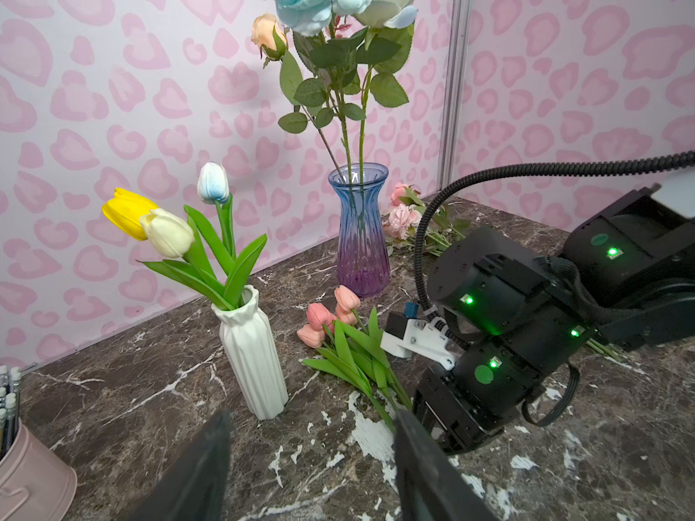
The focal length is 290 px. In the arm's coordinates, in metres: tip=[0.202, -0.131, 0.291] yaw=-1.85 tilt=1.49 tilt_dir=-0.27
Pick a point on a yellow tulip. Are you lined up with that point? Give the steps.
Yellow tulip: pixel (125, 209)
Going straight down, the gripper lands: below the picture
Offset right in the picture ≈ -0.153 m
Offset up in the picture ≈ 0.174 m
Picture right, in the arm's axes = (cos(yaw), sin(yaw)) = (cos(-1.85), sin(-1.85)) = (-0.276, -0.961)
Picture up, in the arm's axes = (-sin(yaw), cos(yaw)) = (0.961, -0.276)
Move = offset right × picture right + offset up × picture up = -0.153 × (-0.276, -0.961) + 0.174 × (0.961, -0.276) = (0.209, 0.099) m
Goal = tip + move = (0.202, -0.131) + (0.209, 0.099) = (0.411, -0.032) m
Distance to move = √(0.209² + 0.099²) = 0.231 m
Lined up (within 0.02 m)? 0.231 ≥ 0.02, so no
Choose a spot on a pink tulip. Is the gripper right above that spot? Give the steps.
Pink tulip: pixel (313, 337)
Going straight down, the gripper lands: below the picture
Offset right in the picture ≈ -0.029 m
Offset up in the picture ≈ 0.292 m
Picture right, in the arm's axes = (cos(yaw), sin(yaw)) = (cos(-1.85), sin(-1.85)) = (-0.276, -0.961)
Picture up, in the arm's axes = (-sin(yaw), cos(yaw)) = (0.961, -0.276)
Move = offset right × picture right + offset up × picture up = -0.029 × (-0.276, -0.961) + 0.292 × (0.961, -0.276) = (0.289, -0.053) m
Goal = tip + move = (0.202, -0.131) + (0.289, -0.053) = (0.491, -0.184) m
Distance to move = √(0.289² + (-0.053)²) = 0.294 m
Lined up (within 0.02 m)? 0.294 ≥ 0.02, so no
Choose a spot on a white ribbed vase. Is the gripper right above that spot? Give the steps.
White ribbed vase: pixel (246, 337)
Going straight down, the gripper lands: below the picture
Offset right in the picture ≈ -0.089 m
Offset up in the picture ≈ 0.180 m
Picture right, in the arm's axes = (cos(yaw), sin(yaw)) = (cos(-1.85), sin(-1.85)) = (-0.276, -0.961)
Picture up, in the arm's axes = (-sin(yaw), cos(yaw)) = (0.961, -0.276)
Move = offset right × picture right + offset up × picture up = -0.089 × (-0.276, -0.961) + 0.180 × (0.961, -0.276) = (0.198, 0.036) m
Goal = tip + move = (0.202, -0.131) + (0.198, 0.036) = (0.400, -0.095) m
Distance to move = √(0.198² + 0.036²) = 0.201 m
Lined up (within 0.02 m)? 0.201 ≥ 0.02, so no
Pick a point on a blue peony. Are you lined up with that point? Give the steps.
Blue peony: pixel (313, 18)
Going straight down, the gripper lands: below the picture
Offset right in the picture ≈ 0.018 m
Offset up in the picture ≈ 0.207 m
Picture right, in the arm's axes = (cos(yaw), sin(yaw)) = (cos(-1.85), sin(-1.85)) = (-0.276, -0.961)
Picture up, in the arm's axes = (-sin(yaw), cos(yaw)) = (0.961, -0.276)
Move = offset right × picture right + offset up × picture up = 0.018 × (-0.276, -0.961) + 0.207 × (0.961, -0.276) = (0.194, -0.074) m
Goal = tip + move = (0.202, -0.131) + (0.194, -0.074) = (0.396, -0.205) m
Distance to move = √(0.194² + (-0.074)²) = 0.208 m
Lined up (within 0.02 m)? 0.208 ≥ 0.02, so no
